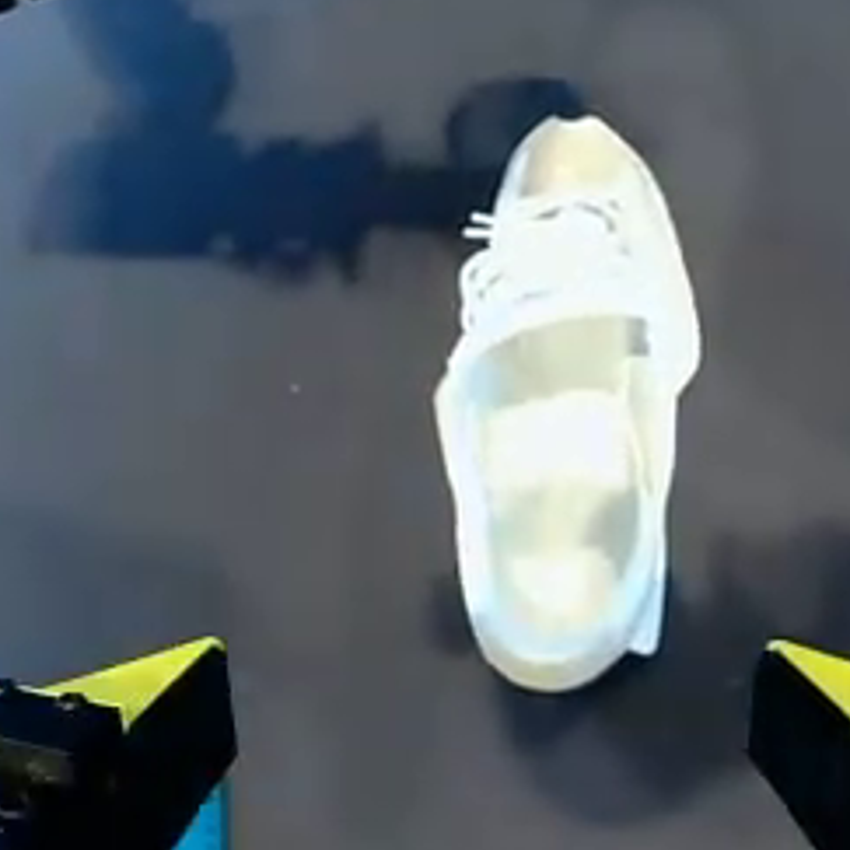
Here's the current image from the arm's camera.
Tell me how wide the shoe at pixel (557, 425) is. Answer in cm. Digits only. 10.1
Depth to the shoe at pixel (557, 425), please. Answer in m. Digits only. 0.298
